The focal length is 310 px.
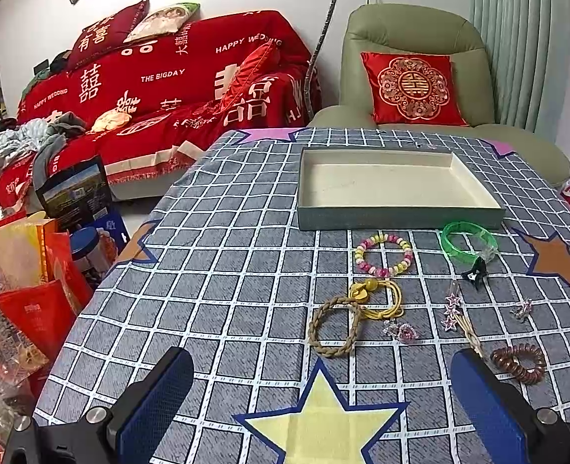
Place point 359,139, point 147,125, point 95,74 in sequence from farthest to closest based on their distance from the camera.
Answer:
point 95,74
point 147,125
point 359,139

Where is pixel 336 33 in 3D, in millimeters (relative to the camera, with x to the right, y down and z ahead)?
(265, -1187, 1533)

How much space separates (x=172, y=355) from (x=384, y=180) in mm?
447

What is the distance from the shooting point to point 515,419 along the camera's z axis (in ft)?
0.167

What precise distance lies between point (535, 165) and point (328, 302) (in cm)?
96.4

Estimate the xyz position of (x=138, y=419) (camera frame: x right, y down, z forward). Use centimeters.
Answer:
(-4.2, 4.9, 6.6)

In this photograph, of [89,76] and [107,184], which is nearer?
[107,184]

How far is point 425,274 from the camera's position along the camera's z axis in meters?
0.305

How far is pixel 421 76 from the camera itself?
3.566 feet

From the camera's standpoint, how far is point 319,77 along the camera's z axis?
1.677 meters

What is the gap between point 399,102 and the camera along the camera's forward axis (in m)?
1.103

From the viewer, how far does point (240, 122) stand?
109.6 centimetres

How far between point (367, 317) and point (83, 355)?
0.291 m

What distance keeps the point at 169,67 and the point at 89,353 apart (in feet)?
5.864

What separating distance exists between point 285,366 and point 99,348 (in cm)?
19.4

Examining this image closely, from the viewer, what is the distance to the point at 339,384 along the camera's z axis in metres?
0.218

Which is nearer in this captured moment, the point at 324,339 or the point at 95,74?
the point at 324,339

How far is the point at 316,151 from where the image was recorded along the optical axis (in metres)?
0.533

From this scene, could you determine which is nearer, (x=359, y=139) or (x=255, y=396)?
(x=255, y=396)

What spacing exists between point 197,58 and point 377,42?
99.1 cm

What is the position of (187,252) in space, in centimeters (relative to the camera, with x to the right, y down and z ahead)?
(-12.3, 2.4, 37.4)

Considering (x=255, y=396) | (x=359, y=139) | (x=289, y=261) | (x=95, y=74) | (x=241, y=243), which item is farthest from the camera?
(x=95, y=74)

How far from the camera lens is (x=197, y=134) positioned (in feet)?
3.842
